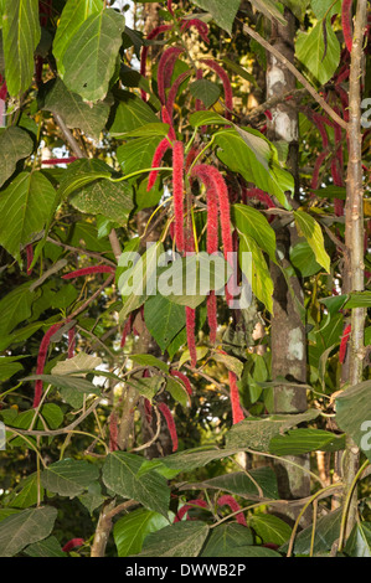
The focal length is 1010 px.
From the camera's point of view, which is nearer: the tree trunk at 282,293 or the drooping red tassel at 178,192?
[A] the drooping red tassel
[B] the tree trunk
A
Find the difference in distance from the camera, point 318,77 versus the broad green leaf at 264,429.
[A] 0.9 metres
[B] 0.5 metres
B
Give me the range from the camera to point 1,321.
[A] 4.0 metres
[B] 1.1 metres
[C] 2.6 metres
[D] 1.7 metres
C
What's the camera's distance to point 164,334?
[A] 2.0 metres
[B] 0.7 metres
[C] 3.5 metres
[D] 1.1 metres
A
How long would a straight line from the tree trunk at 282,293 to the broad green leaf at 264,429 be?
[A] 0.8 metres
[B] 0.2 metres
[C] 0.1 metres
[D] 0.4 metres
A
